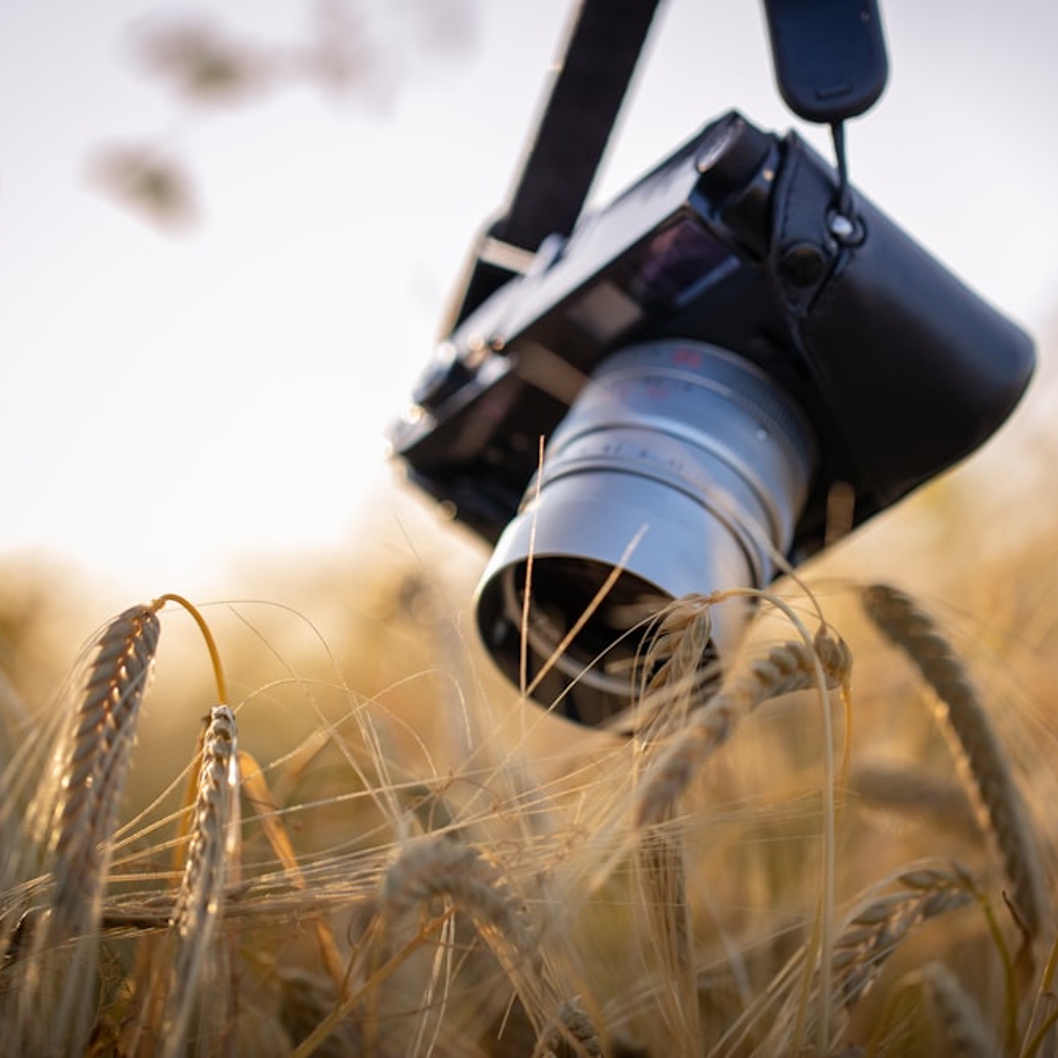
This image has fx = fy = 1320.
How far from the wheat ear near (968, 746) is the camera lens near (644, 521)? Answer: around 3.1 inches
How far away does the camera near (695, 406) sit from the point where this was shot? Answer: around 11.5 inches
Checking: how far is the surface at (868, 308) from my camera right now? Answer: around 11.6 inches
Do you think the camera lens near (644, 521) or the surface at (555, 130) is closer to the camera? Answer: the camera lens near (644, 521)
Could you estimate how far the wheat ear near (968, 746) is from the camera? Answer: around 10.2 inches
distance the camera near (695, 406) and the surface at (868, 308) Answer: around 1.8 inches
